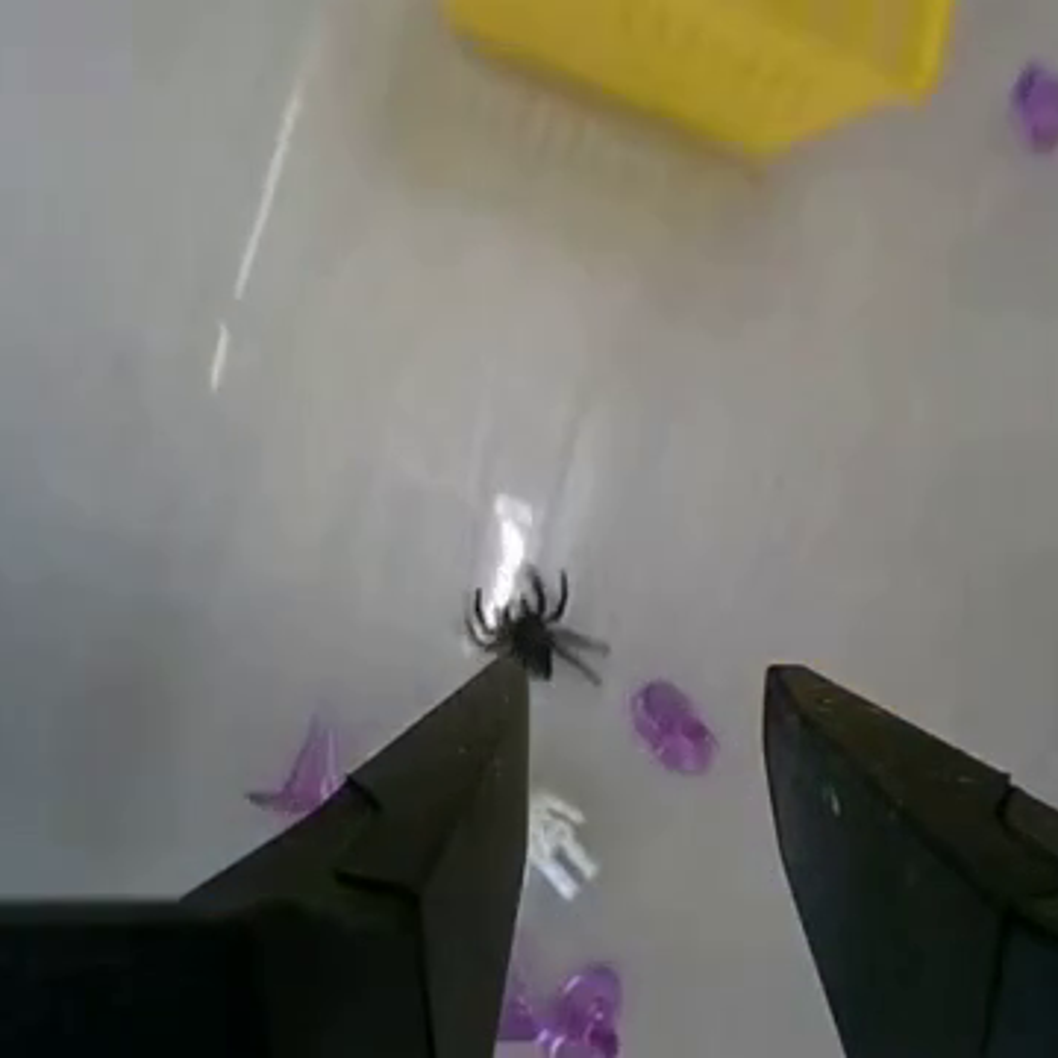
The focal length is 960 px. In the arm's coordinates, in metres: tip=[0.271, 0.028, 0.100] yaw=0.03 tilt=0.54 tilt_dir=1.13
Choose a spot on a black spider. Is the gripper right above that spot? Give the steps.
Black spider: pixel (539, 624)
Spot straight below the gripper: (482, 684)
Error right in the picture ~ 0.013 m
Error up in the picture ~ 0.014 m
Picture right, in the arm's axes = (cos(yaw), sin(yaw)) = (cos(0.03), sin(0.03)) = (1.000, 0.030)
Picture up, in the arm's axes = (-sin(yaw), cos(yaw)) = (-0.030, 1.000)
Move = error right * picture right + error up * picture up = 0.013 * (1.000, 0.030) + 0.014 * (-0.030, 1.000) = (0.013, 0.014) m
New position = tip + move = (0.271, 0.028) + (0.013, 0.014) = (0.284, 0.042) m
Length of the move = sqrt(0.013**2 + 0.014**2) = 0.019 m
Lined up (within 0.02 m)? 0.019 < 0.02, so yes
